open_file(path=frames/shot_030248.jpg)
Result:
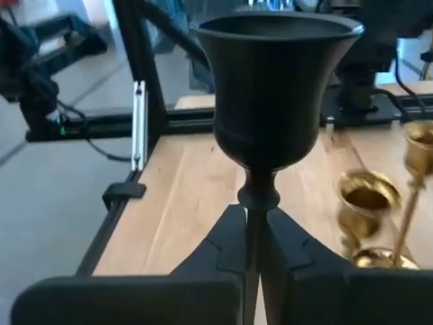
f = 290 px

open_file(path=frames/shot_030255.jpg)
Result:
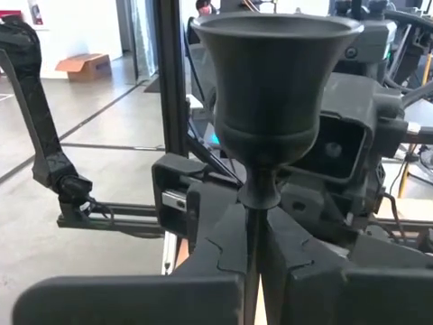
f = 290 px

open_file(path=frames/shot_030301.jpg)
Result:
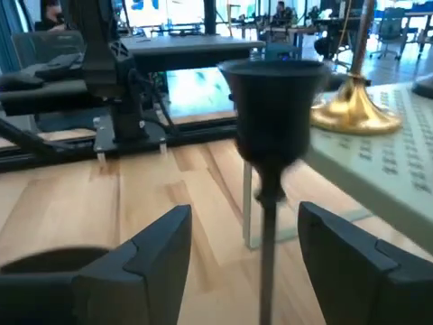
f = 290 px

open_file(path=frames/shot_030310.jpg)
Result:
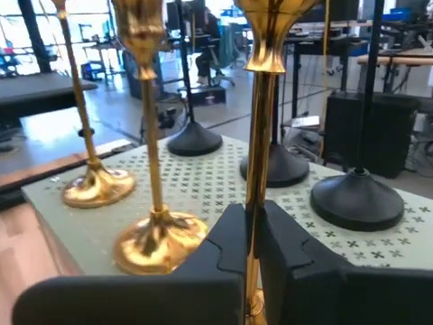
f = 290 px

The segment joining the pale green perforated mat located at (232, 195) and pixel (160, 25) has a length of 0.156 meters.
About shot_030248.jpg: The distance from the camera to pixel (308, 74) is 0.069 meters.
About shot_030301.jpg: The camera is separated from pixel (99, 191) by 0.422 meters.
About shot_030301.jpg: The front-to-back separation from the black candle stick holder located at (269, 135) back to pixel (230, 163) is 0.401 meters.
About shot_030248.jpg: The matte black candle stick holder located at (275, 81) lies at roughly 0.069 meters from the camera.
